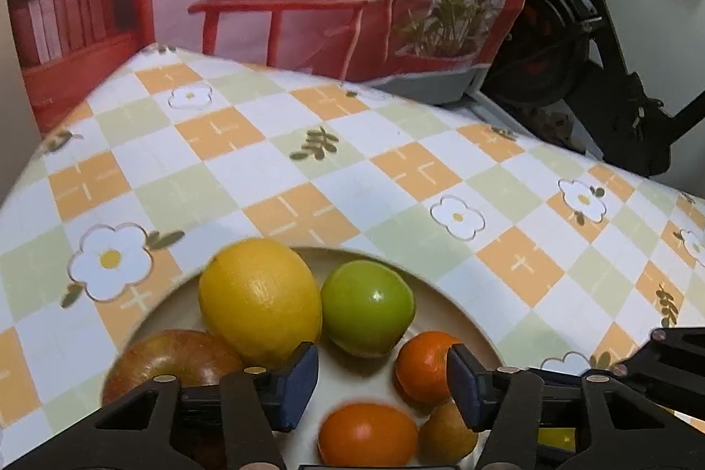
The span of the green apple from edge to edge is 4.4 cm.
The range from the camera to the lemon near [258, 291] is 16.2 cm.
